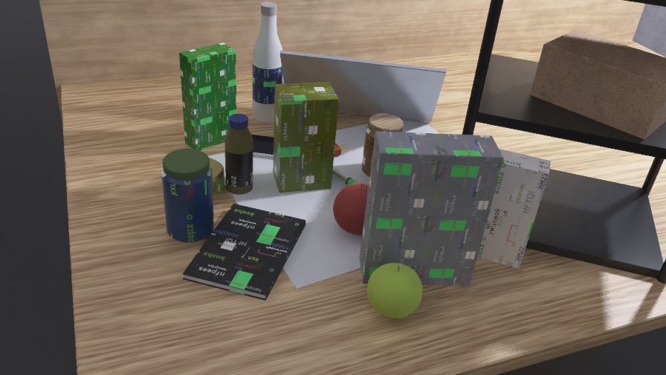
[INFO] est. distance the book seen at column 246, row 251 to the box seen at column 429, row 204: 0.28 meters
[INFO] nearer the camera, the surface at column 193, row 143 or the box seen at column 429, row 204: The box seen at column 429, row 204
[INFO] the book seen at column 246, row 251 depth value: 0.91 meters
[INFO] dist the surface at column 337, row 222 to the bottle seen at column 266, row 65: 0.38 meters
[INFO] the bottle seen at column 266, row 65 camera distance: 1.20 meters
[INFO] depth reading for the surface at column 337, row 222: 1.01 meters
